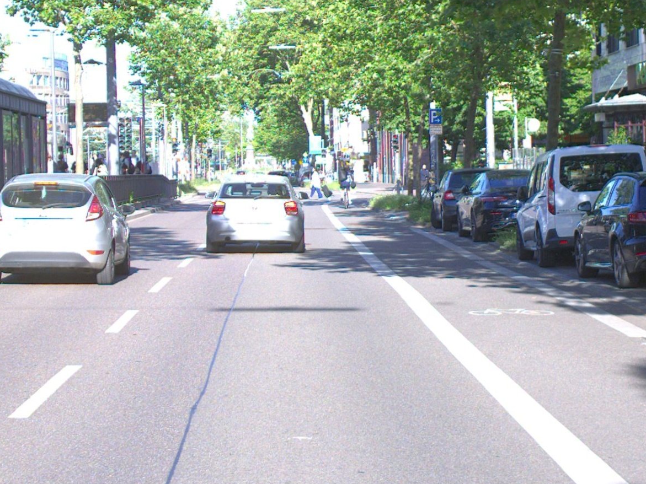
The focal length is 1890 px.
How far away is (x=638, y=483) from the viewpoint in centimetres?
908

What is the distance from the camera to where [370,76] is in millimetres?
72868

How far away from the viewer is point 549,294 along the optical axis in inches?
853

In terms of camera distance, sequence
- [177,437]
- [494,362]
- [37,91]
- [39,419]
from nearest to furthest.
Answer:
1. [177,437]
2. [39,419]
3. [494,362]
4. [37,91]

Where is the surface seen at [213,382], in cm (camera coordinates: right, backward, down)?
(-76, -1309, 97)

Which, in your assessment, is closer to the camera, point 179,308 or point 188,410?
point 188,410

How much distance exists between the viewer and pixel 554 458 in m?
9.74

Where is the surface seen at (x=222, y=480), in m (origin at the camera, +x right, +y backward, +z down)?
(-0.49, -9.13, 1.14)

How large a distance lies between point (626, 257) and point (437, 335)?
7358 millimetres

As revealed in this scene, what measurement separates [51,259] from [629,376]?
11.1 m

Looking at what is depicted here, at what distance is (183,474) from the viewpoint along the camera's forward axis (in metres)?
9.33

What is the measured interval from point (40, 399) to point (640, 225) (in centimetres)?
1207

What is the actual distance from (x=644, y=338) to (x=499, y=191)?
844 inches

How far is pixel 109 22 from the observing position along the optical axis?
53452mm

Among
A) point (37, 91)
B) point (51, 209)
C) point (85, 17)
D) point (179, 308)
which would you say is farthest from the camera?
point (85, 17)

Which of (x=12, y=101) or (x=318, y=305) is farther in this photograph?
(x=12, y=101)

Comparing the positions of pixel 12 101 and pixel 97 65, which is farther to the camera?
pixel 97 65

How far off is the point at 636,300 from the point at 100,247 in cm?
683

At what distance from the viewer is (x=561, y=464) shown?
380 inches

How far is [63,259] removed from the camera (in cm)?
2328

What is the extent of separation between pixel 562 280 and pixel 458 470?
565 inches

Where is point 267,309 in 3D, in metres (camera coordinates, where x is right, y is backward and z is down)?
(-0.58, -19.65, 0.69)

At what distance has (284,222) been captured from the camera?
1303 inches
